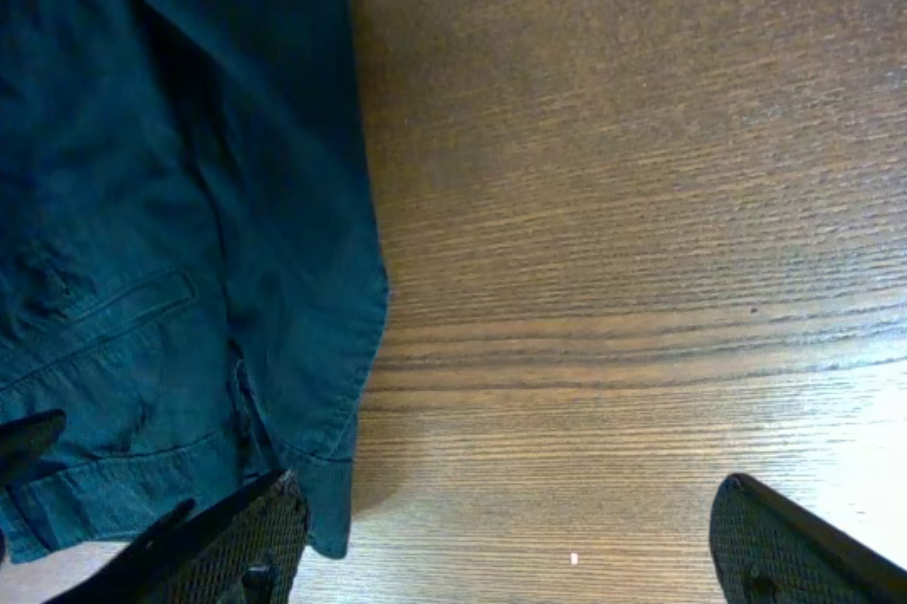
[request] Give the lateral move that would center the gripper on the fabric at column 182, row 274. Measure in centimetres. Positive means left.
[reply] 13.2
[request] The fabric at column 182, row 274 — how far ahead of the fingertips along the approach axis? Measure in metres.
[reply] 0.130
